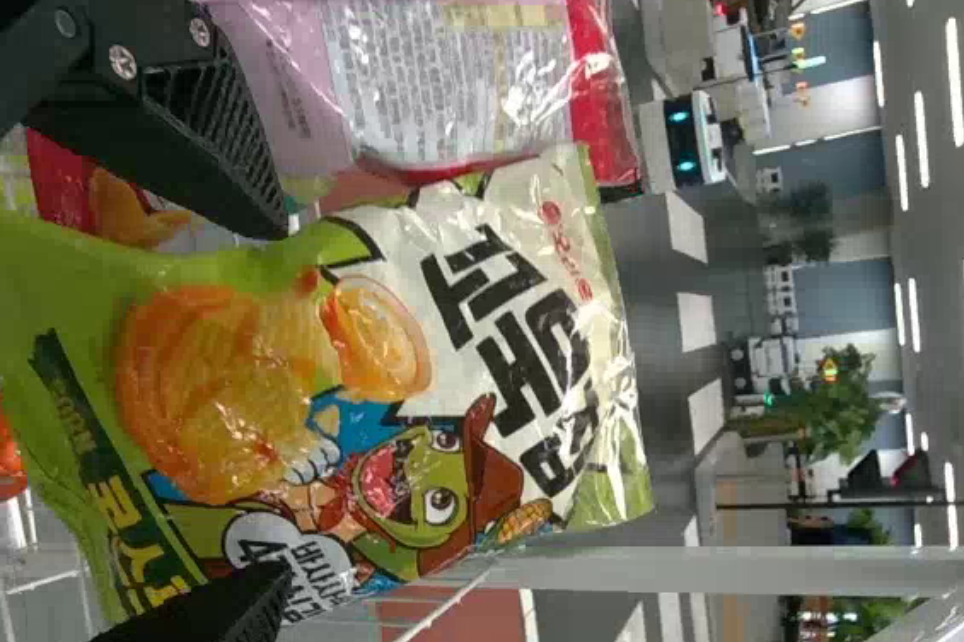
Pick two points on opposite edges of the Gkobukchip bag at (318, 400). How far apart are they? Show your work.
True size ≈ 13.0 cm
Endpoints: (300, 232), (341, 602)
Size in the image = √((341 − 300)² + (602 − 232)²) = 372 px
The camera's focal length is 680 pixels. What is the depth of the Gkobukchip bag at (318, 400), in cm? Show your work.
Depth = focal length × true size / size in the image = 680 × 13.0 / 372 = 23.8 cm
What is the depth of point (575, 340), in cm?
27.5
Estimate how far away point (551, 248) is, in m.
0.273
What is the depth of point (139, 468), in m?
0.206
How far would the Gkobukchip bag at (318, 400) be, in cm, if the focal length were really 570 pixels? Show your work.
Depth = focal length × true size / size in the image = 570 × 13.0 / 372 = 19.9 cm
